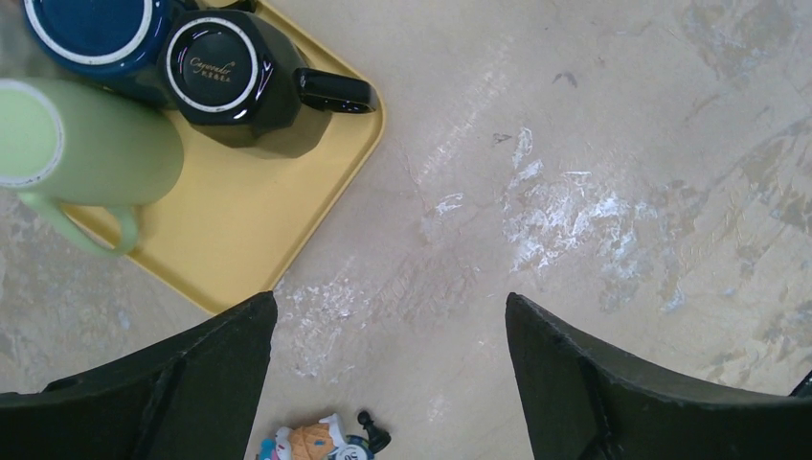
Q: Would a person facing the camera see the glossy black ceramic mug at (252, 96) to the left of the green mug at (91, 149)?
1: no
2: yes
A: 2
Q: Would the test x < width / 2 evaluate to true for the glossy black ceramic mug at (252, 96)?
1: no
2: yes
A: 2
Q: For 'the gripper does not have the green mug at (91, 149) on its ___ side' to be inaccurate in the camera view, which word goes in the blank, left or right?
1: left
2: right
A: 1
